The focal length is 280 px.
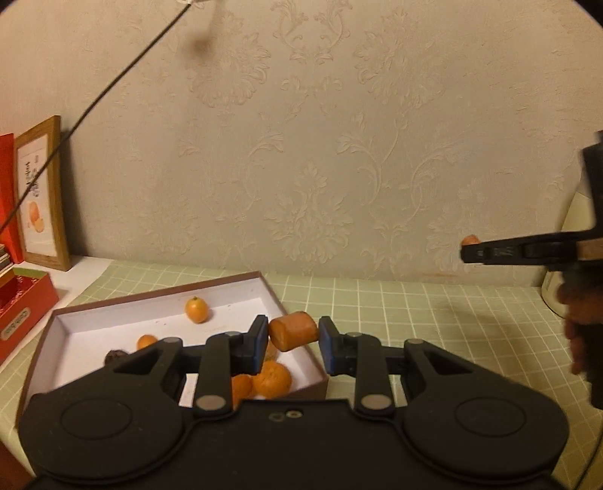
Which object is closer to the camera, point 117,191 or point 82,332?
point 82,332

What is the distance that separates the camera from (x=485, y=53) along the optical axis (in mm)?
280

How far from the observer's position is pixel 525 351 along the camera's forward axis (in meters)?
0.280

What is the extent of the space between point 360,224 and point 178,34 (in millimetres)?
455

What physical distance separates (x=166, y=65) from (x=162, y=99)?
0.064m

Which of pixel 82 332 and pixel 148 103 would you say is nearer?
pixel 82 332

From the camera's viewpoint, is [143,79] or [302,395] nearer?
[302,395]

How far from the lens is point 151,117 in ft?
1.325

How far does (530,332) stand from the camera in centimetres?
31.2

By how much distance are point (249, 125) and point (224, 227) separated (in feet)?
0.593

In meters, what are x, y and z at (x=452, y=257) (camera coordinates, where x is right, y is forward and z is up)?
(0.277, 0.445, -0.002)

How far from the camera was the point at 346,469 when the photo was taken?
1.61 inches

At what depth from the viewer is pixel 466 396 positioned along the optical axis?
0.056 m

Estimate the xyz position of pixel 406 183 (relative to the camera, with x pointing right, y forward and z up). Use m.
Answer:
(0.173, 0.405, 0.113)

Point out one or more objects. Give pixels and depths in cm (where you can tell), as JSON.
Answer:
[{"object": "kumquat", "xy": [196, 309], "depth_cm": 34.9}, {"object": "dark fruit", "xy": [114, 355]}, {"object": "open box", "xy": [124, 317], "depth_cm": 34.1}]

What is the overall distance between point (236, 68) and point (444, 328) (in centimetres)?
49.1

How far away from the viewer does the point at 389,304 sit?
1.315 feet

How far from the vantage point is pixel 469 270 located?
1.475 feet
